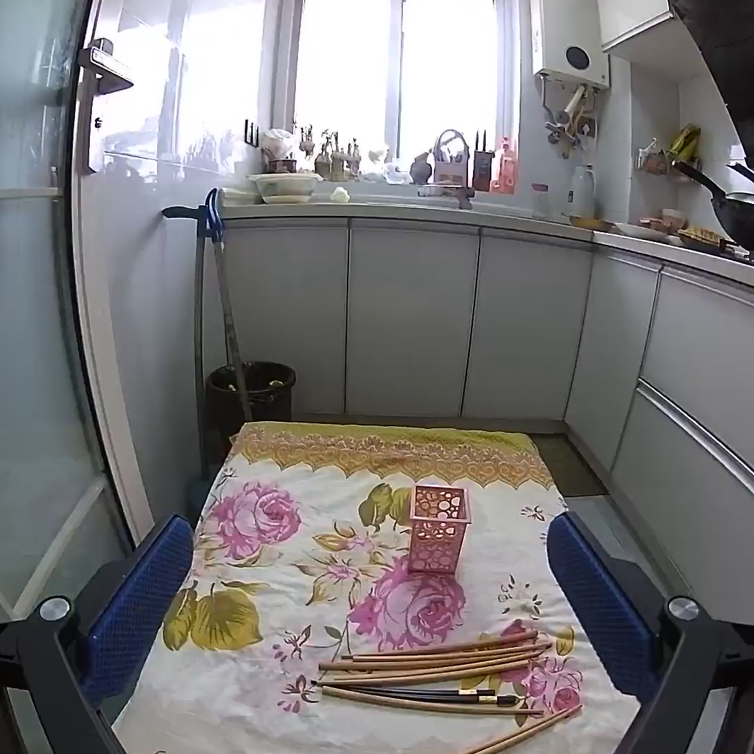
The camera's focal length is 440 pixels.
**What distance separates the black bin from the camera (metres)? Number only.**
1.17

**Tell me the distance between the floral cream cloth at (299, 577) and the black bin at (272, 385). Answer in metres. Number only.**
0.70

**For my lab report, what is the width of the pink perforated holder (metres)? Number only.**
0.07

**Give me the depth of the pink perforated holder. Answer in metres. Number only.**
0.54

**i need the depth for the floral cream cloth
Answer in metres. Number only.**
0.55

